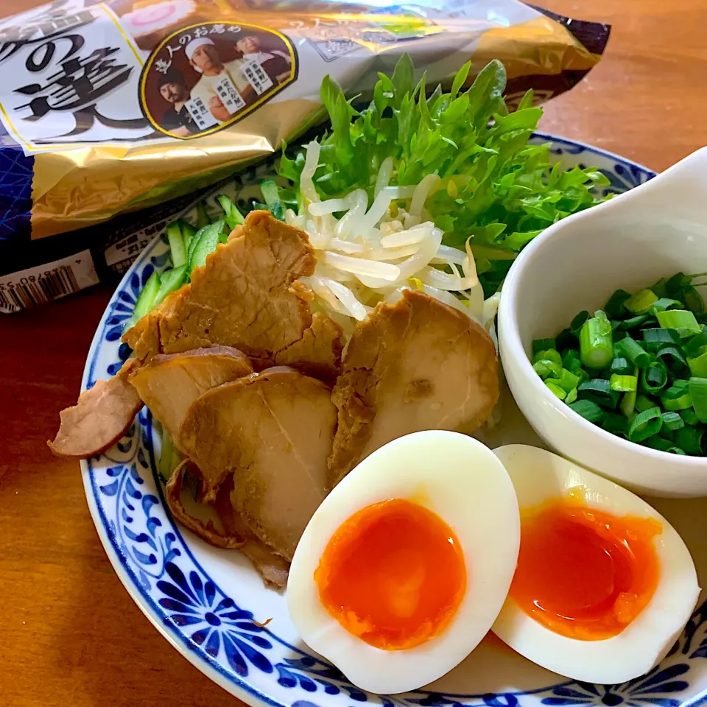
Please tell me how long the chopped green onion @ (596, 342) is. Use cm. Roughly 1.4 cm.
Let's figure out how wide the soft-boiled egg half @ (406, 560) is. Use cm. Roughly 4.5 cm.
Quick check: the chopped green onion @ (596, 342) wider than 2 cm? No.
